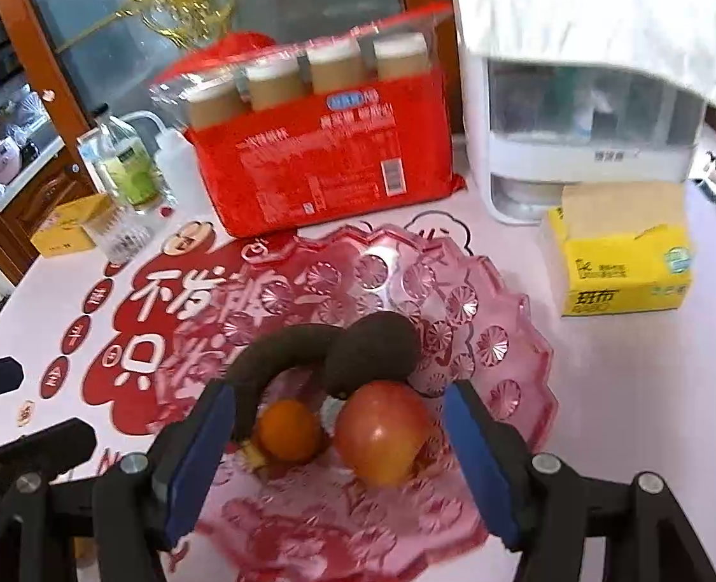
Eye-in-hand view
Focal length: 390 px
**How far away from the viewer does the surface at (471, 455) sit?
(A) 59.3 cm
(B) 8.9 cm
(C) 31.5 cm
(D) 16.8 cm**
B

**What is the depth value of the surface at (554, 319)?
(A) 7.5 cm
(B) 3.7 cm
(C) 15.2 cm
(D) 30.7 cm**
D

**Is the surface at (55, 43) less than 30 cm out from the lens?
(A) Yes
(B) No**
B

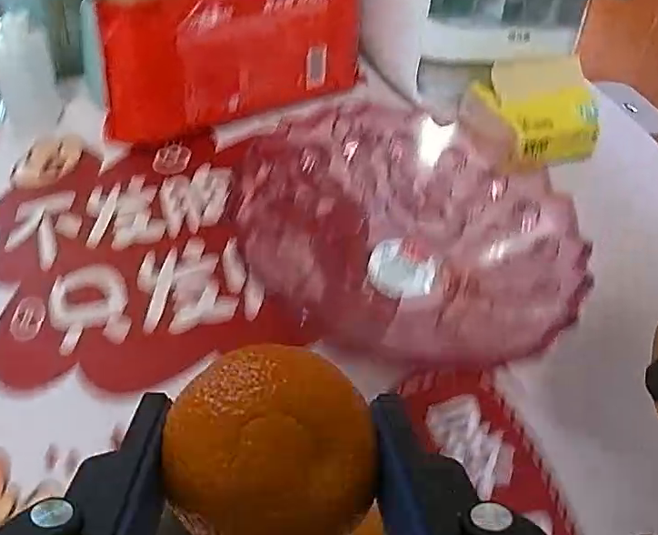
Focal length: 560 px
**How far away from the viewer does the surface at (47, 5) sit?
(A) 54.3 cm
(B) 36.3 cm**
A

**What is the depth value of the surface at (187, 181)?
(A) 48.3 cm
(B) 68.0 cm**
A

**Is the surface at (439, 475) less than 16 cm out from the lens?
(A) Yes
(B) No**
A

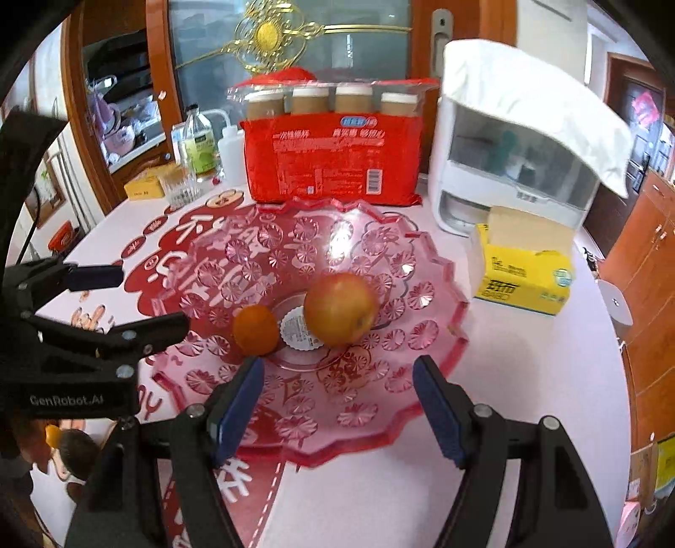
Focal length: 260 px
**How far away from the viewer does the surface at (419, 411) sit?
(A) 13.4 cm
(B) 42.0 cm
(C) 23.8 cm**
A

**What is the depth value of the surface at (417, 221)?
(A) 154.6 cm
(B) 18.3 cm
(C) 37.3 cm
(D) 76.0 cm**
C

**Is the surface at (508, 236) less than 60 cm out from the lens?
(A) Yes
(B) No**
A

